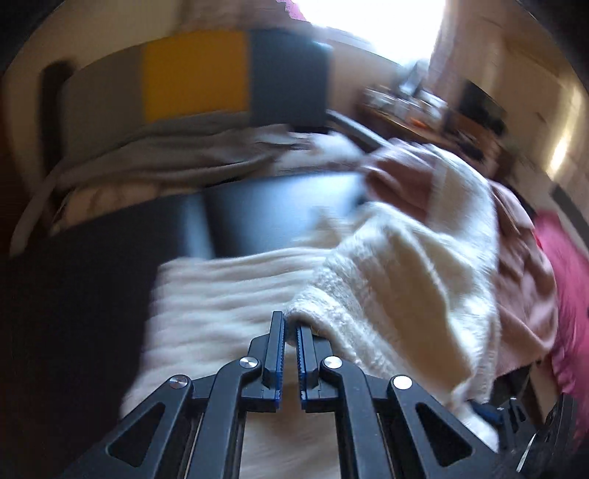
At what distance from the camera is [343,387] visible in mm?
65

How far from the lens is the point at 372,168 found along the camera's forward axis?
0.38 m

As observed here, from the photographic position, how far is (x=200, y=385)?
67 mm

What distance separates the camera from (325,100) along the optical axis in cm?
77.7

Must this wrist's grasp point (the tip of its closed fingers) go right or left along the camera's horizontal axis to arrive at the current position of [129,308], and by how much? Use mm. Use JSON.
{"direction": "left", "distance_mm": 196}

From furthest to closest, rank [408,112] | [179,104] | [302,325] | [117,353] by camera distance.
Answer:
[408,112], [179,104], [117,353], [302,325]

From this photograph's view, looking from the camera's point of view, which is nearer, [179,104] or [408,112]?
[179,104]

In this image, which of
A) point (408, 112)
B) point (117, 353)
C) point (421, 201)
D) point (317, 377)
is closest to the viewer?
point (317, 377)

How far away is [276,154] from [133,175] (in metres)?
0.43

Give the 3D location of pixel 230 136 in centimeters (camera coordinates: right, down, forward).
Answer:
(-19.7, -39.4, 65.6)

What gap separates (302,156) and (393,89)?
1.03 m

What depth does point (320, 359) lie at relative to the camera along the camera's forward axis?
3.35 inches

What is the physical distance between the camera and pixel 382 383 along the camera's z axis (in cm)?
6.9

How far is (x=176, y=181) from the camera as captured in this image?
52.9 cm

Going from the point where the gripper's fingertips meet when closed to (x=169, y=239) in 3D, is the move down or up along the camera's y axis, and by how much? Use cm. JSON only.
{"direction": "up", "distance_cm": 5.7}

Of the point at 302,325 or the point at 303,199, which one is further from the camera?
the point at 303,199

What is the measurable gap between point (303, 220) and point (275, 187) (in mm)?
99

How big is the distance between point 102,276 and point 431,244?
415 mm

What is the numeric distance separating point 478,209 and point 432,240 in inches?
8.58

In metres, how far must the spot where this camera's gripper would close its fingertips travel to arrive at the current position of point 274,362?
0.05

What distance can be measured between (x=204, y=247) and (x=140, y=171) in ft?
1.44

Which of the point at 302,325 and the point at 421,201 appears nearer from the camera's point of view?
the point at 302,325

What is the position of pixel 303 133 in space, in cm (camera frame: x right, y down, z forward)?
(5.1, -45.8, 76.4)

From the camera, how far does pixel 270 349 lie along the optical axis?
8.9cm

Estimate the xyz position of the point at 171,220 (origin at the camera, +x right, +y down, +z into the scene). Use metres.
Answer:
(-0.186, -0.055, 0.318)

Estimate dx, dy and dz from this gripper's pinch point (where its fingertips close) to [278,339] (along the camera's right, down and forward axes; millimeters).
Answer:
(-5, 3, -33)

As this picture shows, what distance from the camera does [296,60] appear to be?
0.63 meters
